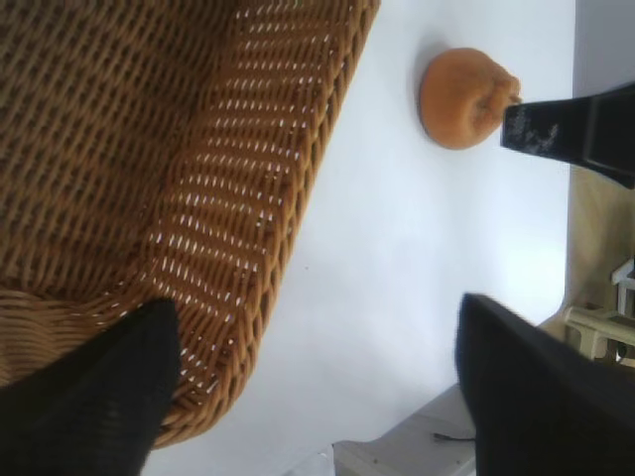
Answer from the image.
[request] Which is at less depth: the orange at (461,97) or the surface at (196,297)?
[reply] the surface at (196,297)
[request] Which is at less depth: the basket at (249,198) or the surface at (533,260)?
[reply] the basket at (249,198)
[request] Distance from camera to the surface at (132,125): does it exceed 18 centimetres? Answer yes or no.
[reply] yes
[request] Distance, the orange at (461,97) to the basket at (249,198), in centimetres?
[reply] 23.1 centimetres
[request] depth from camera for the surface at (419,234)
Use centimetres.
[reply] 45.5 centimetres
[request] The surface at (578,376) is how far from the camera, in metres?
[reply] 0.081 metres
